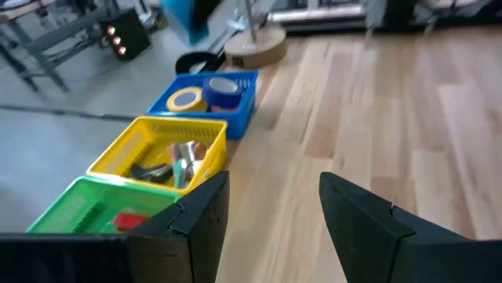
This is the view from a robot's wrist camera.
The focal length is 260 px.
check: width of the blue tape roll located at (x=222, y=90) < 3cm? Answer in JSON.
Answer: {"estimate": false}
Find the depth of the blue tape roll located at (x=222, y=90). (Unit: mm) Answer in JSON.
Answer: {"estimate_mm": 380}
